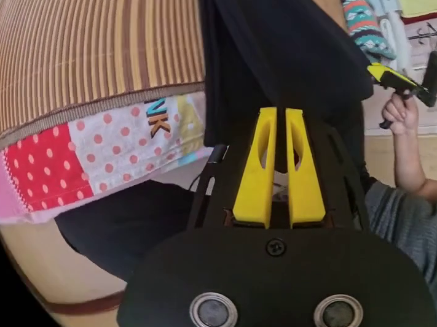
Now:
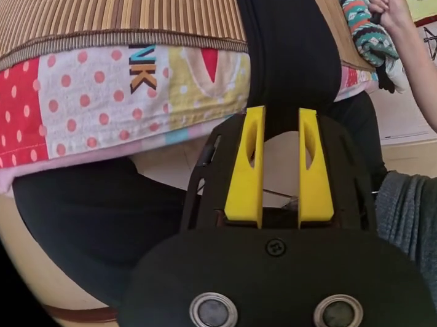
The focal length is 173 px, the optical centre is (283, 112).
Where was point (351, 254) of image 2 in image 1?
on the gripper
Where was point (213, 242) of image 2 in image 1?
on the gripper
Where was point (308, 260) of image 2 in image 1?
on the gripper
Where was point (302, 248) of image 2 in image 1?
on the gripper
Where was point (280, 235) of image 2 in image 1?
on the gripper
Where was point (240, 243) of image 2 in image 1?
on the gripper
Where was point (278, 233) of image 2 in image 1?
on the gripper
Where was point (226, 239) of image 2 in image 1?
on the gripper
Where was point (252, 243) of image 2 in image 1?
on the gripper
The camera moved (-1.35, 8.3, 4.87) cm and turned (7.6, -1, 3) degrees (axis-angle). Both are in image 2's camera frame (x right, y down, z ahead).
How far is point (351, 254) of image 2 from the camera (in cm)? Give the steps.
Match in image 1: it moves with the camera, so can't triangulate
Depth by eye: about 4.2 cm
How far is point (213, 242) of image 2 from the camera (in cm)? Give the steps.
Match in image 1: it moves with the camera, so can't triangulate
Depth by eye: about 4.5 cm
